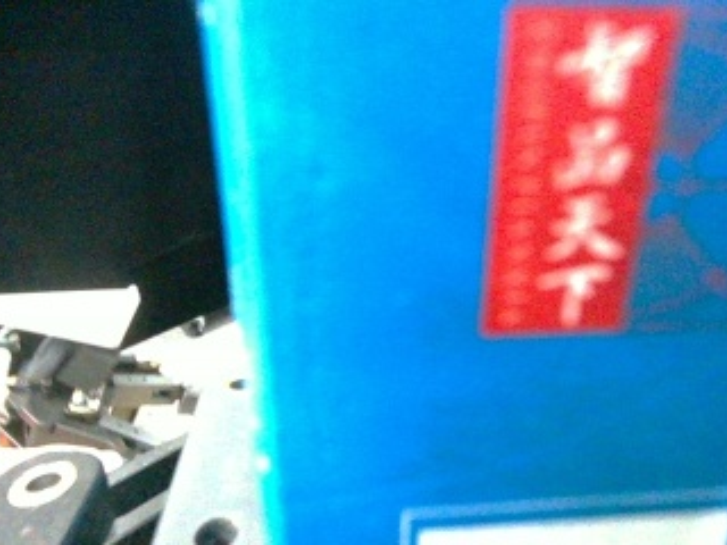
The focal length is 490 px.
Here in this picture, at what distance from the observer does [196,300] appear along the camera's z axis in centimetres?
149.3

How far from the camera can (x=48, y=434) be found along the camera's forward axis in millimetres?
271

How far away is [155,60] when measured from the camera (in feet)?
3.671

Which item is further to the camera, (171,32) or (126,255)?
(126,255)

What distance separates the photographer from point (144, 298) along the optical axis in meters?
1.377

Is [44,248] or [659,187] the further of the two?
[44,248]

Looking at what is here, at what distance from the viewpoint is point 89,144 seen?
1119 mm

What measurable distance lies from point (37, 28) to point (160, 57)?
232mm

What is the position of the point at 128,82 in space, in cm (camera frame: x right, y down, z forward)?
(-52.7, -42.6, 110.8)

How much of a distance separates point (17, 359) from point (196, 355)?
1.336m

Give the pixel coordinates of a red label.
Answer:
[578,171]

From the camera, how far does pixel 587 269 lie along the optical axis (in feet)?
0.132

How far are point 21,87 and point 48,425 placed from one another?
1030 mm

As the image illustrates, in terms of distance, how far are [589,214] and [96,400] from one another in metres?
0.326

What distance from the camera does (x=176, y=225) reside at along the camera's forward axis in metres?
1.324

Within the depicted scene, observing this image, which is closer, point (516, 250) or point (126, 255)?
point (516, 250)

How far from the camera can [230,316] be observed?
63.26 inches

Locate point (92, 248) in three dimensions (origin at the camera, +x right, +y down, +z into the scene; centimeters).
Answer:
(-66.9, -5.9, 121.8)
